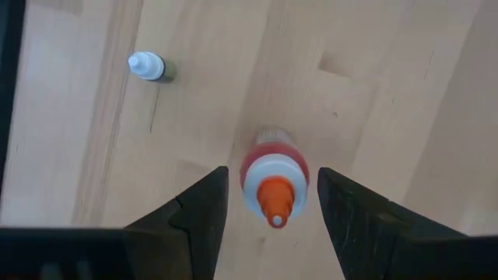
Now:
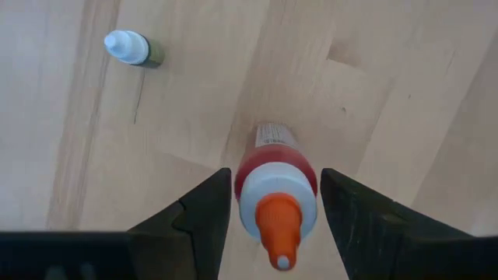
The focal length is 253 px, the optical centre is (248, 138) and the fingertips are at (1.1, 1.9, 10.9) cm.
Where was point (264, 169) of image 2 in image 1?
[264, 159]
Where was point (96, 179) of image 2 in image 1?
[115, 184]
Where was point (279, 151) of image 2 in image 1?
[277, 145]
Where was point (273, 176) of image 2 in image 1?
[269, 164]
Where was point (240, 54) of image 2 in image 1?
[241, 69]
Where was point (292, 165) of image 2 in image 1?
[286, 156]
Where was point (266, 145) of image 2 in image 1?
[265, 142]
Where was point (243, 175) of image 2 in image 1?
[246, 168]
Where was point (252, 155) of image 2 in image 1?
[253, 150]
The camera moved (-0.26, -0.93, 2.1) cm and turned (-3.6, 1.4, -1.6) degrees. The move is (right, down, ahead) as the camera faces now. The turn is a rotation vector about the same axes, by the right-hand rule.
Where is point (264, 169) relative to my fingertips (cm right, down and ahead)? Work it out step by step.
In image 1: (264, 159)
Lens distortion: small
Without the rotation = (264, 159) rotated by (3.6, -1.4, 1.6) degrees = (257, 143)
Disparity in y = 143 - 169 = -26 px
Pixels from centre = 143 - 138 = 5 px
Depth = (focal length · move down - pixels from centre · move ahead) / disparity = (253 · (-0.93) - 5 · 2.1) / (-26) = (-235.29 - 10.5) / (-26) = -245.79 / (-26) = 9.5 cm
Right of the camera = (x - centre x) · depth / focal length = (264 - 248) · 9.5 / 253 = 0.6 cm
Down from the camera = (y - centre y) · depth / focal length = (169 - 138) · 9.5 / 253 = 1.2 cm
From the fingertips = (right, down, depth) - fingertips = (0.6, 1.2, 9.5) - (1.1, 1.9, 10.9) = (-0.5, -0.7, -1.4) cm
Would the fingertips close on that exact spot? maybe
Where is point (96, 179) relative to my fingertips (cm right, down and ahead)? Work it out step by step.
In image 1: (115, 184)
Lens distortion: small
Without the rotation = (115, 184) rotated by (3.6, -1.4, 1.6) degrees = (107, 164)
Disparity in y = 164 - 179 = -15 px
Pixels from centre = 164 - 138 = 26 px
Depth = (focal length · move down - pixels from centre · move ahead) / disparity = (253 · (-0.93) - 26 · 2.1) / (-15) = (-235.29 - 54.6) / (-15) = -289.89 / (-15) = 19.3 cm
Right of the camera = (x - centre x) · depth / focal length = (96 - 248) · 19.3 / 253 = -11.6 cm
Down from the camera = (y - centre y) · depth / focal length = (179 - 138) · 19.3 / 253 = 3.1 cm
From the fingertips = (right, down, depth) - fingertips = (-11.6, 3.1, 19.3) - (1.1, 1.9, 10.9) = (-12.7, 1.2, 8.4) cm
Would the fingertips close on that exact spot? no
